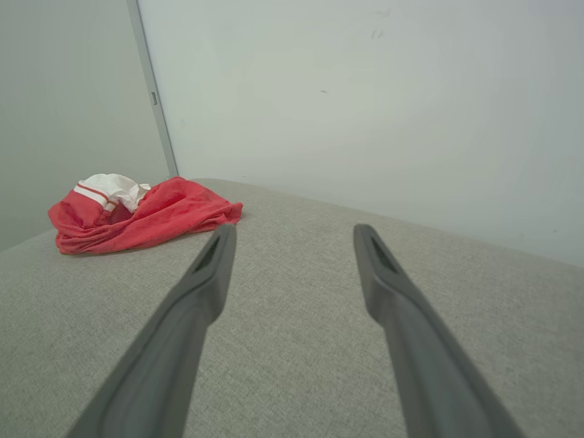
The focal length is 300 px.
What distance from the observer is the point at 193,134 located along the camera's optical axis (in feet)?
2.967

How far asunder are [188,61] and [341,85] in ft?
1.547

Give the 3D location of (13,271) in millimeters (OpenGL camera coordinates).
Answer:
(-357, -68, -366)

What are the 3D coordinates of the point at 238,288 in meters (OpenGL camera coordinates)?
(-0.054, -0.069, -0.298)

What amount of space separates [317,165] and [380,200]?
0.162 meters

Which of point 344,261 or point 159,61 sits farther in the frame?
point 159,61

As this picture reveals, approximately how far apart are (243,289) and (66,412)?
6.32 inches

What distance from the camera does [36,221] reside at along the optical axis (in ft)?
2.470

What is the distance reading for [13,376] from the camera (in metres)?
0.235

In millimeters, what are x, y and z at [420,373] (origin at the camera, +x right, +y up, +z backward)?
(26, -32, -61)

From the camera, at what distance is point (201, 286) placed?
81 mm

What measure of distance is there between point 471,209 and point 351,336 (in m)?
0.391

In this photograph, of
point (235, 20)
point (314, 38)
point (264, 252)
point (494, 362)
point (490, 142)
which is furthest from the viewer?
point (235, 20)

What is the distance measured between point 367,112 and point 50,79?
0.765m

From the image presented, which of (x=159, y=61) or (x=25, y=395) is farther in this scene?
(x=159, y=61)

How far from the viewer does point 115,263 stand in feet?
1.164

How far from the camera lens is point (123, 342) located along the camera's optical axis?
25.2cm

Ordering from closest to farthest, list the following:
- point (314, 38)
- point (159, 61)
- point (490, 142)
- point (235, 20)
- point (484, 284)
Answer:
point (484, 284) < point (490, 142) < point (314, 38) < point (235, 20) < point (159, 61)

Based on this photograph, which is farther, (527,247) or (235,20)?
(235,20)

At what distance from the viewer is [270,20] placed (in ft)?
1.968

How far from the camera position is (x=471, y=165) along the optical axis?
0.482 meters

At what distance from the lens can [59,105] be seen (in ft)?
2.399

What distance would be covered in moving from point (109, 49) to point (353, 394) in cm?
98.9
